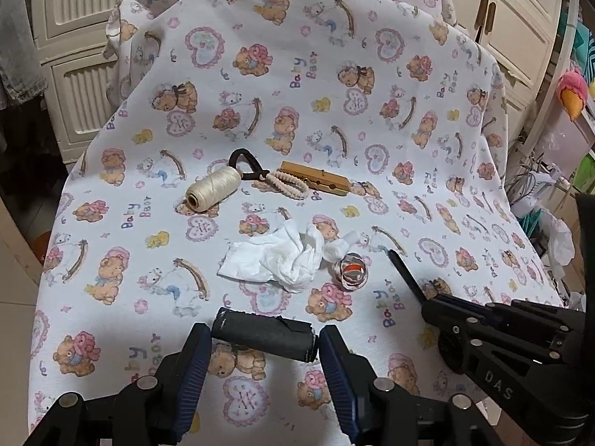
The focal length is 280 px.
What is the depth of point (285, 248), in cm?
18.7
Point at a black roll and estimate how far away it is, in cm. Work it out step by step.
Pixel: (292, 339)
Opposite edges: (262, 351), (269, 316)
Size in pixels = √((269 - 262)² + (351 - 316)²) = 36 px
True size ≈ 1.6 cm
Depth = focal length × true size / size in pixels = 280 × 1.6 / 36 = 12.4 cm
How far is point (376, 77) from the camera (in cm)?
20.5
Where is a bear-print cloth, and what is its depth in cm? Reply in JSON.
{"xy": [392, 104], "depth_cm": 22.6}
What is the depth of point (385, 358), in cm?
15.6
